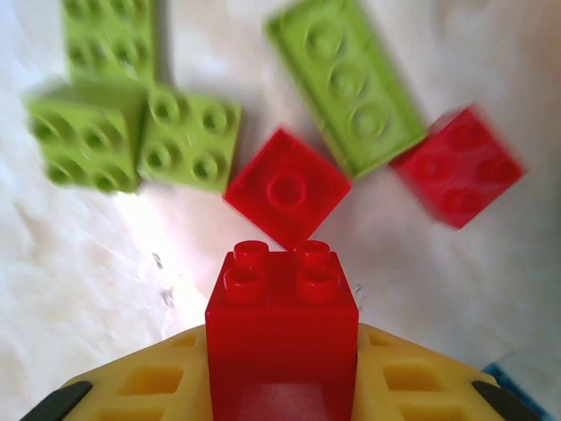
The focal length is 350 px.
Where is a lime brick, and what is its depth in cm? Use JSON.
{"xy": [369, 120], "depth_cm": 12.6}
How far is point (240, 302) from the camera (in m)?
0.071
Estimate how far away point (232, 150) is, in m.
0.119
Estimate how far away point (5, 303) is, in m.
0.147
